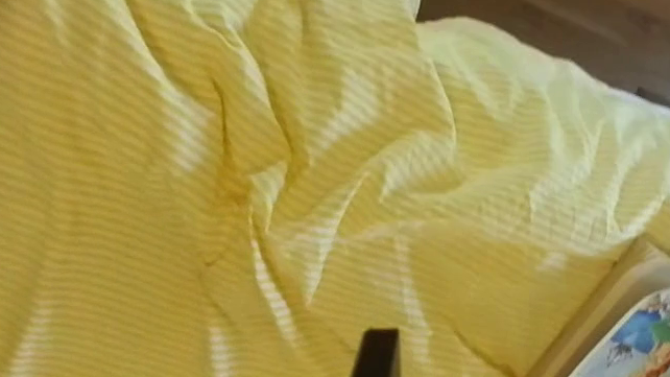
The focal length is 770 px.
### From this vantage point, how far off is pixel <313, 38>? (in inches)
It's roughly 23.0 in from the lens.

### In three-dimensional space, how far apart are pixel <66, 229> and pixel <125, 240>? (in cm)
Estimated: 4.0 cm.

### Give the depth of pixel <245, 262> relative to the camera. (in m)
I'd say 0.579 m.

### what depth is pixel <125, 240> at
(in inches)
About 23.3 in.

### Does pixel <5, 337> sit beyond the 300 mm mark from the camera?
Yes

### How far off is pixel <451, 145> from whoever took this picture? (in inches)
Approximately 23.5 in.

